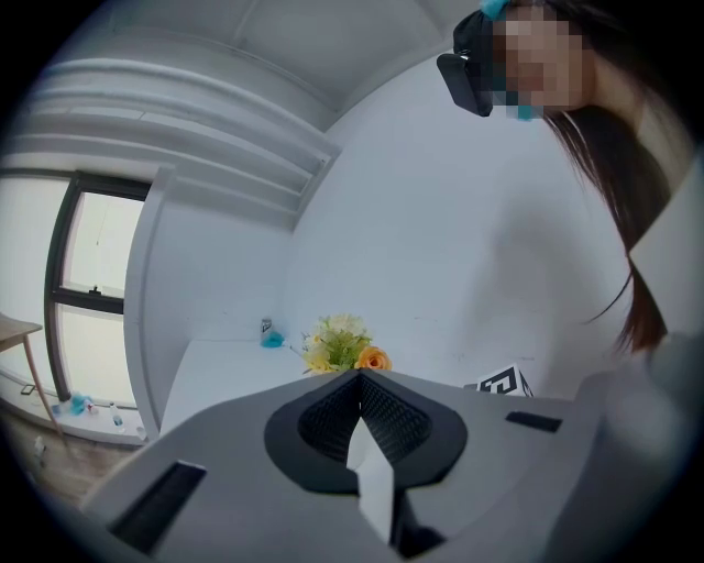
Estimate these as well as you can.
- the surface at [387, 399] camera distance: 72 mm.
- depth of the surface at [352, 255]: 656 mm.
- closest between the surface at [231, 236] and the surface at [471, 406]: The surface at [471, 406].
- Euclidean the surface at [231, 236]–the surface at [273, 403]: 1086 mm.
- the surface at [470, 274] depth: 359 mm.
